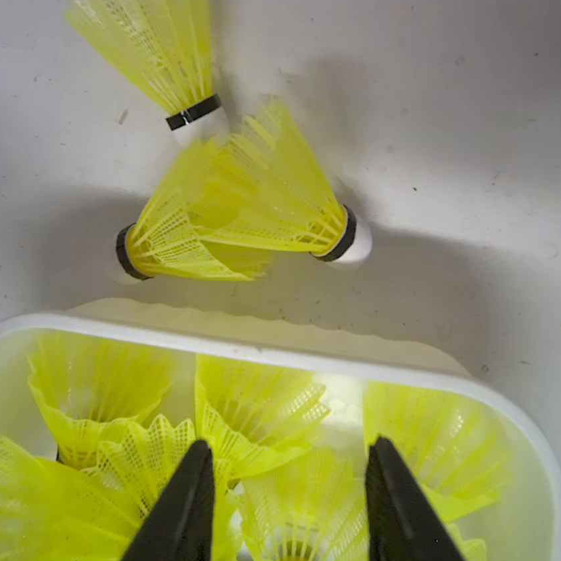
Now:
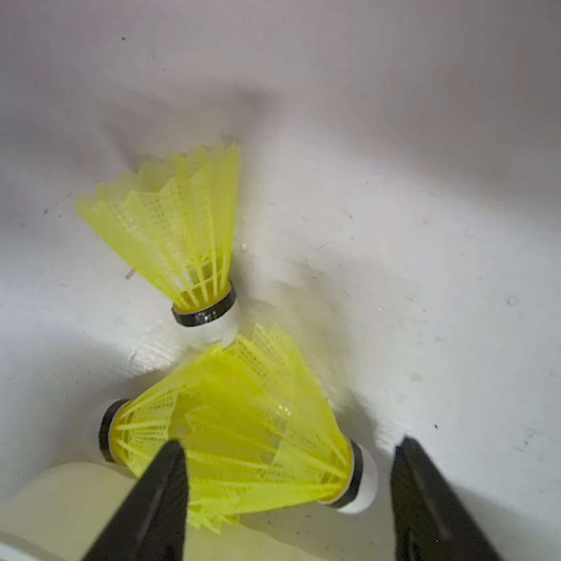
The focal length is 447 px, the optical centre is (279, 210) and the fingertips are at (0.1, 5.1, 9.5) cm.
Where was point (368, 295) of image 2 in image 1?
[339, 86]
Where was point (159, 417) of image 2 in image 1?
[167, 212]
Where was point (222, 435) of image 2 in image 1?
[226, 210]
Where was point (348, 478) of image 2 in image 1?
[341, 233]
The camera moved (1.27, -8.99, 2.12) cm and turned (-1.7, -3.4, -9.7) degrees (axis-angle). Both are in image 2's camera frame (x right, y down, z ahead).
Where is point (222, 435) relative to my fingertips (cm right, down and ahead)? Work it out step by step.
Same point in image 1: (226, 210)
Lens distortion: small
With the camera's turn undone = (226, 210) rotated by (1.7, 3.4, 9.7) degrees = (254, 190)
Parallax in y = 190 - 435 = -245 px
Pixels from centre = 190 - 210 = -20 px
Depth = (focal length * move down - pixels from centre * move ahead) / parallax = (447 * (-8.99) - (-20) * 2.12) / (-245) = (-4018.53 - (-42.4)) / (-245) = -3976.13 / (-245) = 16.2 cm
Right of the camera: about -2.1 cm
Down from the camera: about 7.6 cm
From the fingertips = (right, down, depth) - fingertips = (-2.1, 7.6, 16.2) - (0.1, 5.1, 9.5) = (-2.2, 2.5, 6.7) cm
Between the fingers? no
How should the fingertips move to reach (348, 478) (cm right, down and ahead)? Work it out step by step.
Same point in image 1: (341, 233)
Lens distortion: small
With the camera's turn undone = (341, 233) rotated by (1.7, 3.4, 9.7) degrees = (364, 232)
Parallax in y = 232 - 478 = -246 px
Pixels from centre = 232 - 210 = 22 px
Depth = (focal length * move down - pixels from centre * move ahead) / parallax = (447 * (-8.99) - 22 * 2.12) / (-246) = (-4018.53 - 46.64) / (-246) = -4065.17 / (-246) = 16.5 cm
Right of the camera: about 2.6 cm
Down from the camera: about 9.2 cm
From the fingertips = (right, down, depth) - fingertips = (2.6, 9.2, 16.5) - (0.1, 5.1, 9.5) = (2.5, 4.1, 7.0) cm
Between the fingers? no
